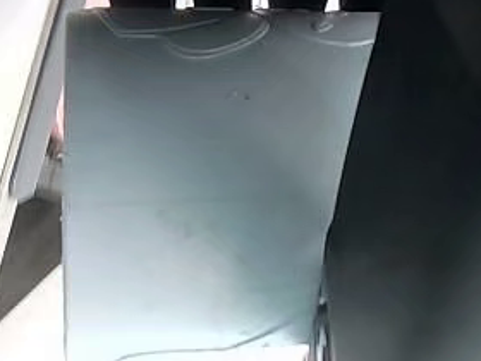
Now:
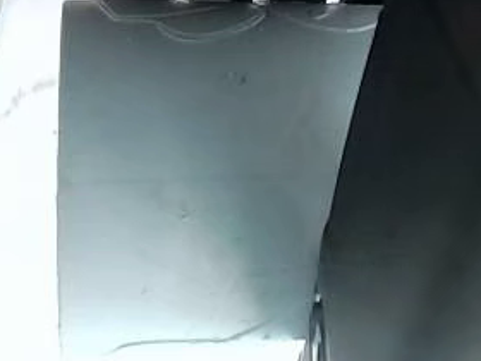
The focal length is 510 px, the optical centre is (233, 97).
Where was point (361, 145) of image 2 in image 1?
on the gripper
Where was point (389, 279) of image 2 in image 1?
on the gripper
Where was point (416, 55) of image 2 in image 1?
on the gripper
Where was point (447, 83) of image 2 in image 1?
on the gripper
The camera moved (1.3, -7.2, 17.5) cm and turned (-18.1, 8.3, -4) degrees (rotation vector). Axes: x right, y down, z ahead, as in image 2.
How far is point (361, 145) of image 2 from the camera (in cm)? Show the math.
Match in image 1: it moves with the camera, so can't triangulate
Depth by eye: about 6.6 cm
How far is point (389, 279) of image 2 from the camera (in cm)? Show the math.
Match in image 1: it moves with the camera, so can't triangulate
Depth by eye: about 5.9 cm
